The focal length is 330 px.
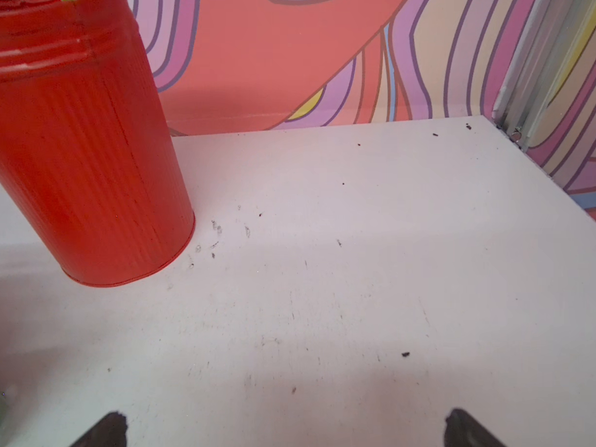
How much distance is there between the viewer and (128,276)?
0.231m

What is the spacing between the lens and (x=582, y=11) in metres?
0.345

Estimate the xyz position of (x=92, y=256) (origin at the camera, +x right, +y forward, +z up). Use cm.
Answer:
(-13.9, 21.6, -2.1)

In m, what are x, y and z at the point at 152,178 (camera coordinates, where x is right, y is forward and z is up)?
(-0.097, 0.216, 0.027)

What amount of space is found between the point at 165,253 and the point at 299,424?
0.147 meters

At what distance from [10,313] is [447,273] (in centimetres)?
30.0

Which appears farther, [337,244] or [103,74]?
[337,244]

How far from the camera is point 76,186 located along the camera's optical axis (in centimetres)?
18.7

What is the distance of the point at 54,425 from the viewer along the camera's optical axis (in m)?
0.162

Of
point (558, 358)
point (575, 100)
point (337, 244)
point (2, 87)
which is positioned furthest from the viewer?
point (575, 100)

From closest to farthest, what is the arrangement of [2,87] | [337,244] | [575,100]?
1. [2,87]
2. [337,244]
3. [575,100]

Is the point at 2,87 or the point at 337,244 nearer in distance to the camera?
the point at 2,87

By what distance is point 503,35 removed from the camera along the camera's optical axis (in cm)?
38.5

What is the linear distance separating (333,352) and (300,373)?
0.023 metres

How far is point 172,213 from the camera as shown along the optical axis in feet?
0.790

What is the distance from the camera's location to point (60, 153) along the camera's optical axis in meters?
0.174

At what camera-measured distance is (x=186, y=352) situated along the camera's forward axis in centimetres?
19.2

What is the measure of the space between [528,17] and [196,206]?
0.401 meters

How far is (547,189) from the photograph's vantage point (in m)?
0.301

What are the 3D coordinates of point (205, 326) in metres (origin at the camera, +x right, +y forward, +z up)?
(-0.060, 0.205, -0.062)

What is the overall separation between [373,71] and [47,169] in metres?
0.345

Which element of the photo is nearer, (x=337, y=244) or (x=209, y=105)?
(x=337, y=244)

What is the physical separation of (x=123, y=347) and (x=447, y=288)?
212mm
